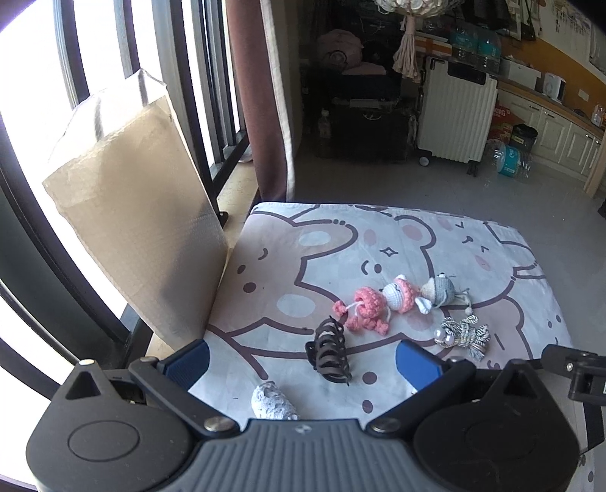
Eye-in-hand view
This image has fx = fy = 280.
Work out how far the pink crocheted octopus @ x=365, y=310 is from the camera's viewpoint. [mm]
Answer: 410 mm
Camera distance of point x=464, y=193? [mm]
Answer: 1019 mm
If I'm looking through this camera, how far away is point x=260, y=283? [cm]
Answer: 49.8 cm
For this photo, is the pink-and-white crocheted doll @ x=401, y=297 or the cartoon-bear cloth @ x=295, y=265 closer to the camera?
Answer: the pink-and-white crocheted doll
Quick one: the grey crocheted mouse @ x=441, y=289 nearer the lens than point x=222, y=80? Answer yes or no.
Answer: yes
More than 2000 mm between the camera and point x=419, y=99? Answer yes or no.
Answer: no
